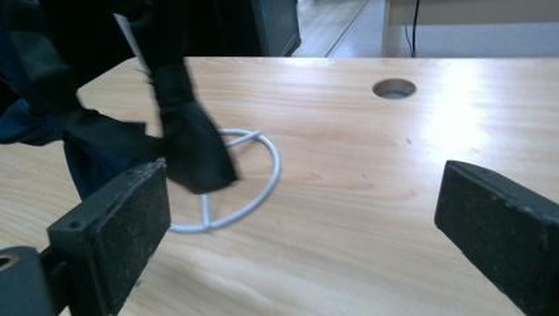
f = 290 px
The camera depth at the spot at (493, 62) is 34.6 centimeters.
Seen from the camera, the spot at (191, 287) lies at a depth of 20.2 centimeters.
The actual distance between the spot at (191, 287) and the spot at (493, 62) is close to 41.0 centimeters.
The segment joining the spot at (264, 244) and the spot at (491, 233) has a length of 16.4 centimeters.
The estimated depth of the spot at (411, 238) from the camera is 20.0 centimeters.
In the comparison between the spot at (487, 41) and the spot at (264, 244), the closer to the camera is the spot at (264, 244).
